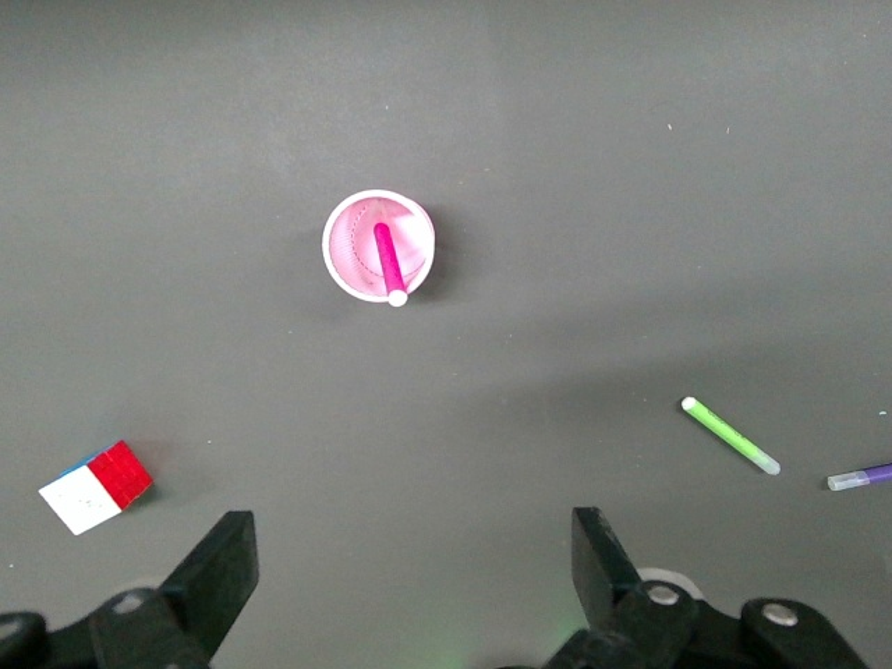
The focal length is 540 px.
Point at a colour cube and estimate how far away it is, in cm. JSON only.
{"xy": [103, 484], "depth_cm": 54.0}
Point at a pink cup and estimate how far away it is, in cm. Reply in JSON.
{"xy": [351, 254], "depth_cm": 51.4}
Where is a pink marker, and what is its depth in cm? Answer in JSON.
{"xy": [395, 285], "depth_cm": 43.3}
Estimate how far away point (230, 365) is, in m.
0.563
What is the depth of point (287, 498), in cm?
60.2
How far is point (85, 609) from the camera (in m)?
0.645
